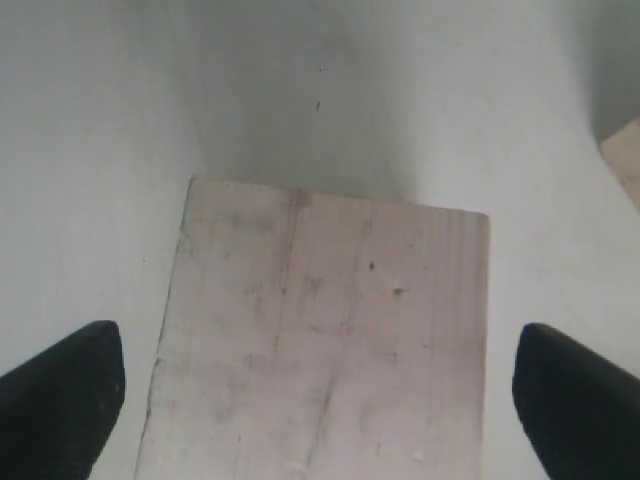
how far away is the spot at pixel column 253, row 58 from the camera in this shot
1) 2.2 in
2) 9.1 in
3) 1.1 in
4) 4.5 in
2)
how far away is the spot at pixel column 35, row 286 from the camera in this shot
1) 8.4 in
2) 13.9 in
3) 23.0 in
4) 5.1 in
1)
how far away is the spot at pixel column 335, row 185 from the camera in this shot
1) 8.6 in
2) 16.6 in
1)
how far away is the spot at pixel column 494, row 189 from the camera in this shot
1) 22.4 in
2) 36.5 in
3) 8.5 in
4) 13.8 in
3)
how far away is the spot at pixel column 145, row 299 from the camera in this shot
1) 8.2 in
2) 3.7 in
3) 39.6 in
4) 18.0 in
1)
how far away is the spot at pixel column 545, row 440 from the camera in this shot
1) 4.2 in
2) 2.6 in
1)
